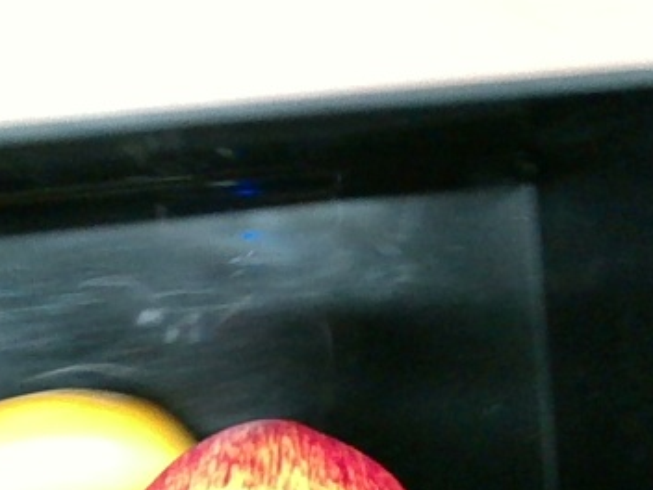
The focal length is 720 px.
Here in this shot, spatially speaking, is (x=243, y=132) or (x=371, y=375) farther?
(x=371, y=375)

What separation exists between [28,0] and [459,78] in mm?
145

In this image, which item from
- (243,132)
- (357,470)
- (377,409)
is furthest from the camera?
(377,409)

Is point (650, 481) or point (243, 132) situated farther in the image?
point (650, 481)

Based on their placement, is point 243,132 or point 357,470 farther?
point 243,132

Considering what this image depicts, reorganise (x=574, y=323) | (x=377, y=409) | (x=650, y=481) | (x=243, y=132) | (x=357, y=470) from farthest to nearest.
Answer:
(x=377, y=409) → (x=574, y=323) → (x=650, y=481) → (x=243, y=132) → (x=357, y=470)

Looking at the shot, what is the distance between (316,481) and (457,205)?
0.456 ft

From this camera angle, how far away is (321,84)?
0.245 metres

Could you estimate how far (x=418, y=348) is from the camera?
249 millimetres

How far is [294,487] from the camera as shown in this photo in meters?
0.127

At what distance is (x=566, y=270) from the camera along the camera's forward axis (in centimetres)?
23.2

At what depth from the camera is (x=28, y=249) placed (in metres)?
0.236

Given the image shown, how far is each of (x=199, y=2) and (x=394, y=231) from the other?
0.327ft

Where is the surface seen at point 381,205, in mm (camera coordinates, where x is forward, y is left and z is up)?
(245, -18, 13)

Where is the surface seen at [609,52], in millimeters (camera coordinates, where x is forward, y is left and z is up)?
(253, -98, 67)

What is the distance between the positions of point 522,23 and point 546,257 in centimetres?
8.1

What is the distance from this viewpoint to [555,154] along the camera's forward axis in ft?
0.758

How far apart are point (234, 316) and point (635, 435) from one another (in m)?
0.129

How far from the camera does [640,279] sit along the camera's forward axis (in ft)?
0.619

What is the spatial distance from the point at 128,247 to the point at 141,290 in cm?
1.5

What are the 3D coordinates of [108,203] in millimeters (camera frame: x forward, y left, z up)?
(237, 72, 14)

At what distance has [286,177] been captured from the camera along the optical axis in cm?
24.2

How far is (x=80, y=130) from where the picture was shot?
5.45 inches
